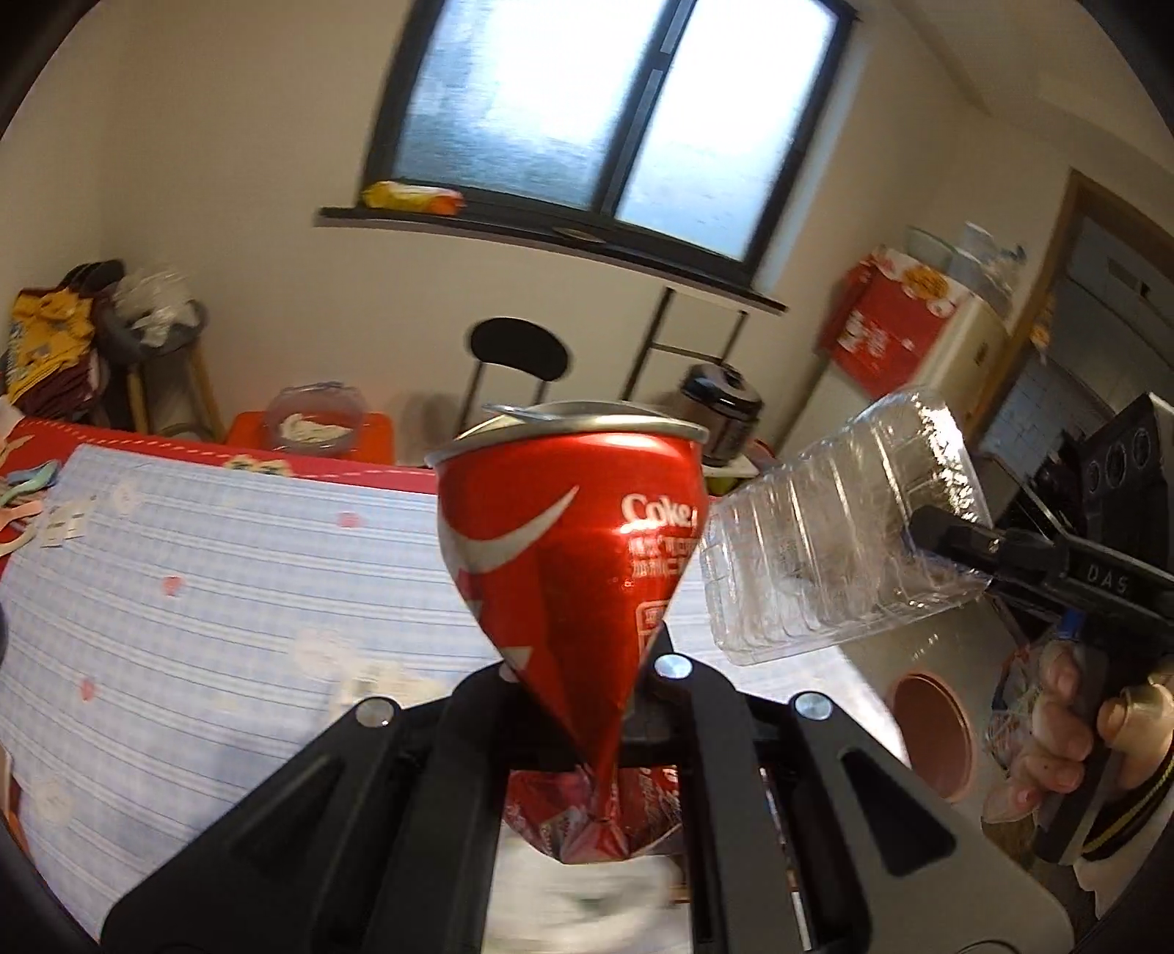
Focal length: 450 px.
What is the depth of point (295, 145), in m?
0.735
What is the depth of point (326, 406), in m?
1.128
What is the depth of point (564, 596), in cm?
6.5
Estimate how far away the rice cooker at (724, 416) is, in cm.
140.2
